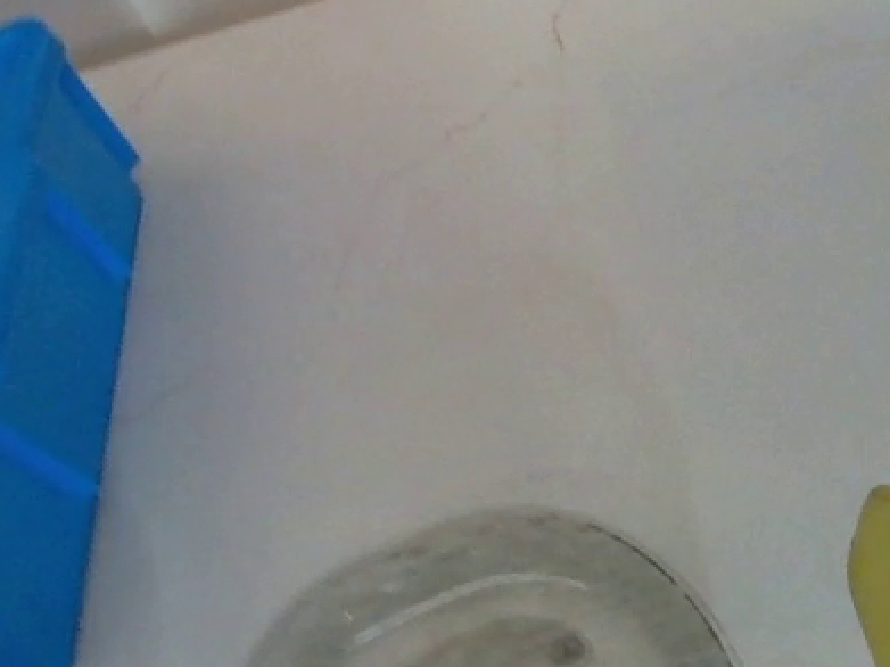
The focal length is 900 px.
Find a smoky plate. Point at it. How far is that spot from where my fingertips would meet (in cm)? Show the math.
Where the fingertips would meet: pixel (411, 531), depth ≈ 9.4 cm
Smoky plate: pixel (495, 645), depth ≈ 25.3 cm
Forward = object depth − fingertip depth = 25.3 − 9.4 = 15.9 cm
Right of the fingertips ≈ 2.6 cm
Down from the fingertips ≈ 9.0 cm
Straight-line distance = √(forward² + right² + down²) = √(15.9² + 2.6² + 9.0²) = 18.5 cm
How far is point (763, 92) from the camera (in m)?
0.338
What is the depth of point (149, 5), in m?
0.484
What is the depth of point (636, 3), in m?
0.389
